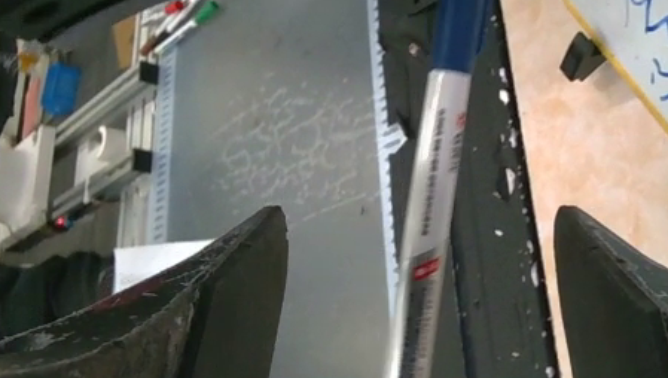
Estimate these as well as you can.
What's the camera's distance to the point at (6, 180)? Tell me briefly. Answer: In this image, the depth of the point at (6, 180) is roughly 1.004 m.
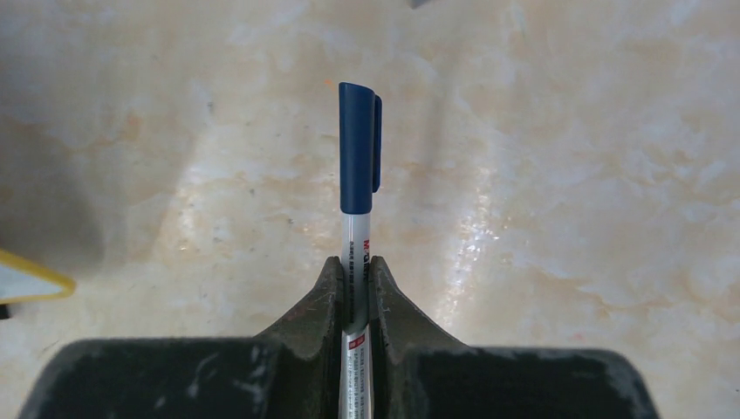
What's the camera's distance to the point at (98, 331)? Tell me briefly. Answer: In this image, the depth of the point at (98, 331) is roughly 0.272 m.
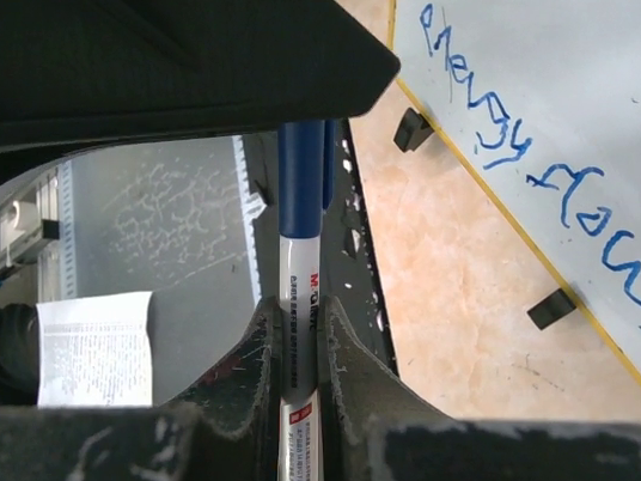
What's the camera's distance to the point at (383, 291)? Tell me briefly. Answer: In this image, the depth of the point at (383, 291) is roughly 0.386 m.
